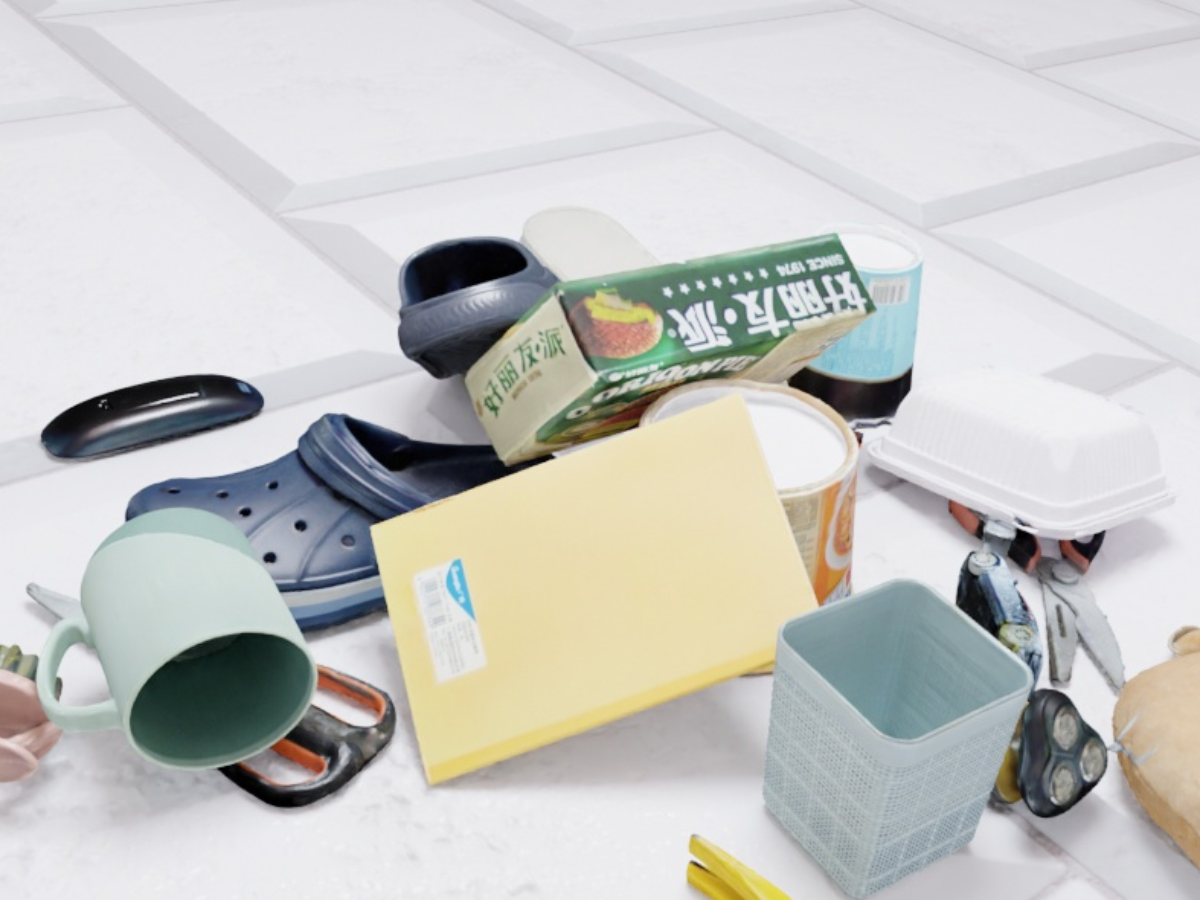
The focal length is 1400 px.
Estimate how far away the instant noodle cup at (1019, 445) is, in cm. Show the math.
Endpoints: (906, 399), (1170, 504)
Actual size ≈ 18.4 cm
Size in pixels = sqrt((1170 - 906)^2 + (504 - 399)^2) = 284 px
Distance = focal length * actual size / size in pixels = 1400 * 18.4 / 284 = 90.7 cm
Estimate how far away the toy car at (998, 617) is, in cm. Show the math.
Endpoints: (970, 552), (1038, 682)
Actual size ≈ 8.2 cm
Size in pixels = sqrt((1038 - 970)^2 + (682 - 552)^2) = 147 px
Distance = focal length * actual size / size in pixels = 1400 * 8.2 / 147 = 78.1 cm
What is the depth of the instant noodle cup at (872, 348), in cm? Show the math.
Endpoints: (901, 235), (843, 417)
Actual size ≈ 13.6 cm
Size in pixels = sqrt((901 - 843)^2 + (417 - 235)^2) = 191 px
Distance = focal length * actual size / size in pixels = 1400 * 13.6 / 191 = 99.7 cm
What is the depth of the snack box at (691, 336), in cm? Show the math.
Endpoints: (468, 395), (858, 271)
Actual size ≈ 24.6 cm
Size in pixels = sqrt((858 - 468)^2 + (395 - 271)^2) = 409 px
Distance = focal length * actual size / size in pixels = 1400 * 24.6 / 409 = 84.2 cm
